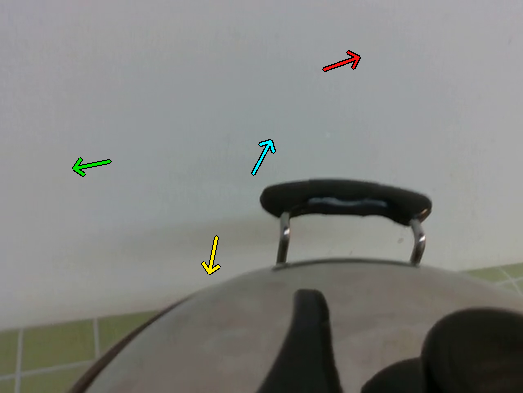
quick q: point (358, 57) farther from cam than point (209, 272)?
No.
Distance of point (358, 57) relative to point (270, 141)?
About 7.4 cm.
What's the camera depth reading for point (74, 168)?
About 30.5 cm.
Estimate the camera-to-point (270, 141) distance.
About 31.7 cm.
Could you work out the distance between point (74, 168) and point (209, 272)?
About 12.5 cm.
